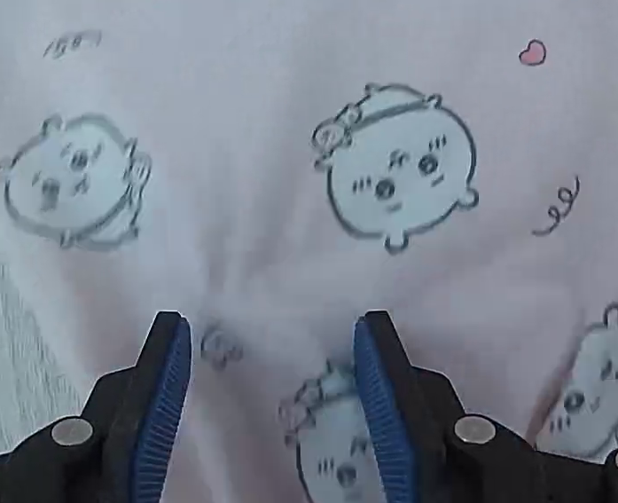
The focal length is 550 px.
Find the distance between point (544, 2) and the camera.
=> 5.7 inches
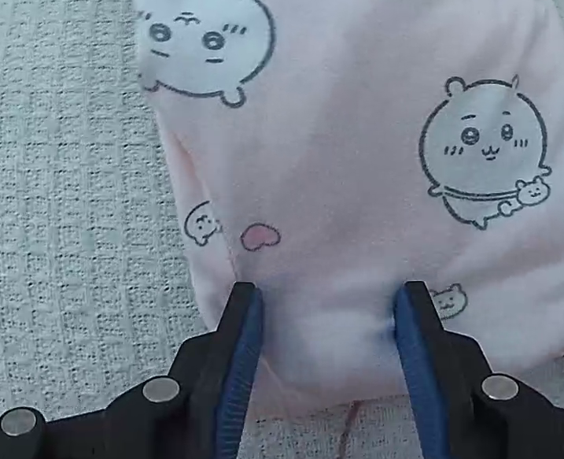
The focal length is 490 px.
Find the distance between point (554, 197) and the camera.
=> 4.7 inches
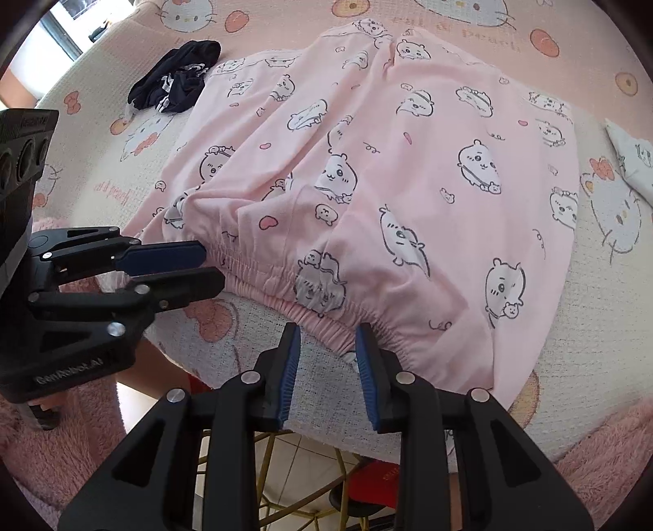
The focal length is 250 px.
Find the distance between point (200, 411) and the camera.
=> 2.4 inches
